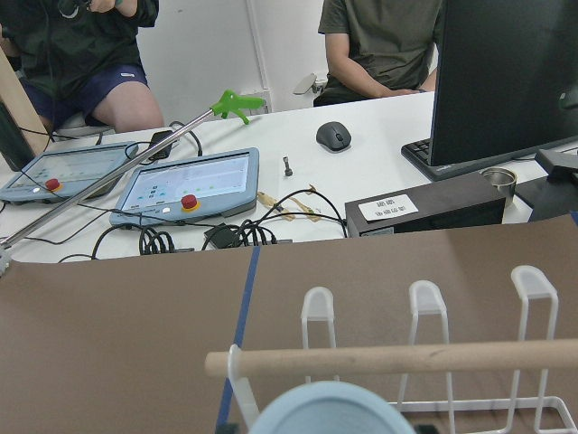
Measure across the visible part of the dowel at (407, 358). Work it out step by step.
Physical size ≈ 1.2 cm
Opposite edges: (407, 347), (407, 373)
Size in pixels = 373 − 347 = 26 px
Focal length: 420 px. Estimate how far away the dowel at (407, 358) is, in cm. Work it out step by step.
Distance from the camera = focal length × physical size ÷ size in pixels = 420 × 1.2 ÷ 26 = 19.4 cm
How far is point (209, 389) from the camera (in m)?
0.407
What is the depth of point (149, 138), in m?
1.164
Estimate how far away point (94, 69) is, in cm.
140.3
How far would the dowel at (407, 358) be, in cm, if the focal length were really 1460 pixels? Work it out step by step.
Distance from the camera = focal length × physical size ÷ size in pixels = 1460 × 1.2 ÷ 26 = 67.4 cm
